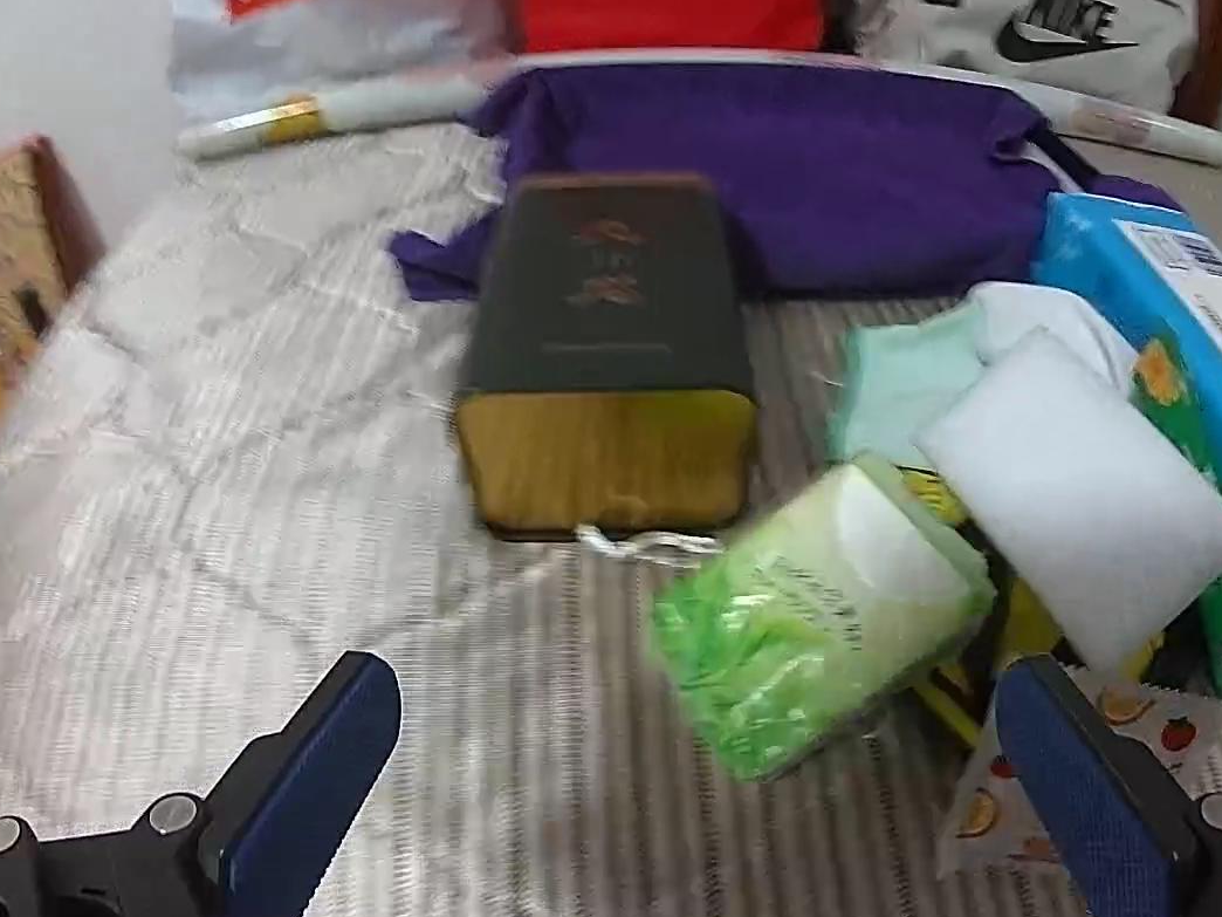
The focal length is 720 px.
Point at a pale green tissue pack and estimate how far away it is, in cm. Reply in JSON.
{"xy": [851, 589], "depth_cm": 16.2}
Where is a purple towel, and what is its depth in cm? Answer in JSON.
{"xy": [858, 182], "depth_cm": 37.5}
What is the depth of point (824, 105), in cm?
42.8
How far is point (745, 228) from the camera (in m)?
0.277
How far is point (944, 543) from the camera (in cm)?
16.2
